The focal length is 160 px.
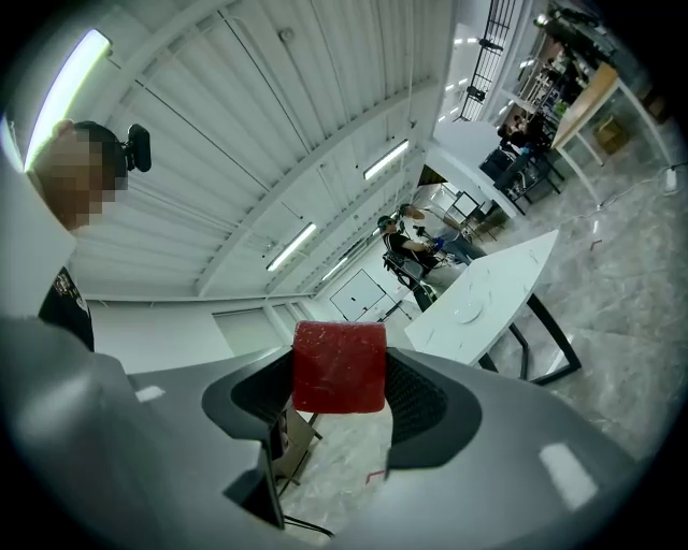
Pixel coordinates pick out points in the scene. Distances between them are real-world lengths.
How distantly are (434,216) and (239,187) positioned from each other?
2512 millimetres

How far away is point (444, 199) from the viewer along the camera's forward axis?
202.19 inches

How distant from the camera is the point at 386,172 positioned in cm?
369.5

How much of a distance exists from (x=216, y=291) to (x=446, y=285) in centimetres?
363.5

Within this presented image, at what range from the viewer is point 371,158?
2.89 m

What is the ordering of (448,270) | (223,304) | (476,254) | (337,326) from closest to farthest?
(337,326) < (448,270) < (476,254) < (223,304)

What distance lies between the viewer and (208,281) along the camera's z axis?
2096mm

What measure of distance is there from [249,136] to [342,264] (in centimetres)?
409.5

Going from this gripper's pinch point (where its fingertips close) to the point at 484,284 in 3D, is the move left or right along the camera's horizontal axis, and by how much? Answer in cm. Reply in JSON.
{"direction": "right", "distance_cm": 68.6}

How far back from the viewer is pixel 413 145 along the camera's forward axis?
11.081 feet

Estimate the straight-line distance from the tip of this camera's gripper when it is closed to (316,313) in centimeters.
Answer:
527.9

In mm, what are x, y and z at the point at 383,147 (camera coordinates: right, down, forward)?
(857, -2532, 2821)

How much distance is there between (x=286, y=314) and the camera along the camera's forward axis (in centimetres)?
486.8

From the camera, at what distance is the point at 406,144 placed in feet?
8.39

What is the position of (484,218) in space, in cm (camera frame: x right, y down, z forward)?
(397.0, -145.1, 354.9)

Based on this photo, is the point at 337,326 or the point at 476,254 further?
the point at 476,254

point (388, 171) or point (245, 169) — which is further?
point (388, 171)

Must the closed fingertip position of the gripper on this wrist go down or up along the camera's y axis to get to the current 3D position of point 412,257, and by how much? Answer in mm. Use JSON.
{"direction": "up", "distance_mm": 187}

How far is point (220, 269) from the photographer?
2127mm

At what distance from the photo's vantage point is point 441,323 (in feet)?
2.28

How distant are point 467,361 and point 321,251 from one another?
4.35m

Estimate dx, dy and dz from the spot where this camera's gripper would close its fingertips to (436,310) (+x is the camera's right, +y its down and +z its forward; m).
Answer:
(0.572, 0.186, 0.761)

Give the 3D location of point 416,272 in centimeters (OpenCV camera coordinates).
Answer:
(71.8, 1.6, 147.3)

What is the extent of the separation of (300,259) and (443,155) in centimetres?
442.4

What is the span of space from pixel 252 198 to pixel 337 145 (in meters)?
1.33

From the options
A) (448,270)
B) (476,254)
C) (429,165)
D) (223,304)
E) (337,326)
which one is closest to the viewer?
(337,326)
